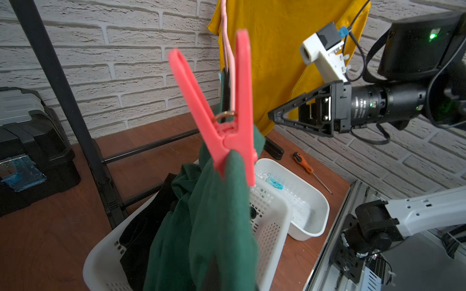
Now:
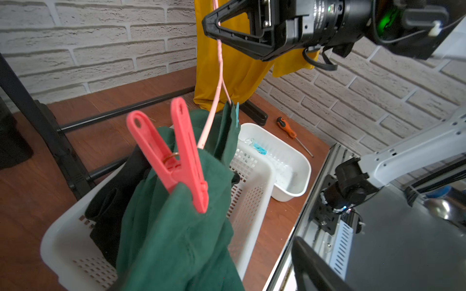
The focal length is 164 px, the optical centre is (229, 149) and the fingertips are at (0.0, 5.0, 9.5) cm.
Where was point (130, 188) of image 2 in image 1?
[158, 219]
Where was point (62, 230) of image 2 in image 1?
[101, 253]
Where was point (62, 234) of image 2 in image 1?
[100, 256]
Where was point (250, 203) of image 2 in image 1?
[266, 240]
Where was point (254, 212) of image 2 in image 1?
[270, 250]
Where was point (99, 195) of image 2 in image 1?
[132, 223]
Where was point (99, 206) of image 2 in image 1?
[132, 233]
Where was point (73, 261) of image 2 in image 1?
[106, 284]
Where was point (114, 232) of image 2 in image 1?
[140, 259]
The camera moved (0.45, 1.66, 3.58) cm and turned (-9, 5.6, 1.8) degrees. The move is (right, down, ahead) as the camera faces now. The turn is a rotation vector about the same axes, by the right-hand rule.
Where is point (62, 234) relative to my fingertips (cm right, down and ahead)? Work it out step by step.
In image 1: (100, 256)
Lens distortion: small
With the camera's turn undone = (100, 256) rotated by (9, -5.6, -1.8) degrees = (88, 233)
Parallax in x = 88 - 62 = 26 px
Pixels from centre = 88 - 229 = -141 px
Depth = (focal length · move right - pixels from centre · move ahead) / parallax = (164 · 0.45 - (-141) · 3.58) / 26 = (73.8 - (-504.78)) / 26 = 578.58 / 26 = 22.3 cm
Right of the camera ≈ -22.9 cm
Down from the camera ≈ 10.8 cm
From the fingertips = (right, down, depth) - fingertips = (-22.9, 10.8, 22.3) - (0.0, 5.0, 9.5) = (-22.9, 5.8, 12.8) cm
Between the fingers? no
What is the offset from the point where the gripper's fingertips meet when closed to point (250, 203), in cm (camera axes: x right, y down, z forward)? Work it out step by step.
In image 1: (266, 240)
Lens distortion: small
With the camera's turn undone = (266, 240) rotated by (9, -5.6, -1.8) degrees = (250, 207)
Parallax in y = 207 - 203 = 4 px, too small to triangulate
Depth ≈ 34.6 cm
Right of the camera ≈ 4.5 cm
Down from the camera ≈ 10.6 cm
From the fingertips = (right, down, depth) - fingertips = (4.5, 10.6, 34.6) - (0.0, 5.0, 9.5) = (4.5, 5.6, 25.1) cm
Between the fingers? no
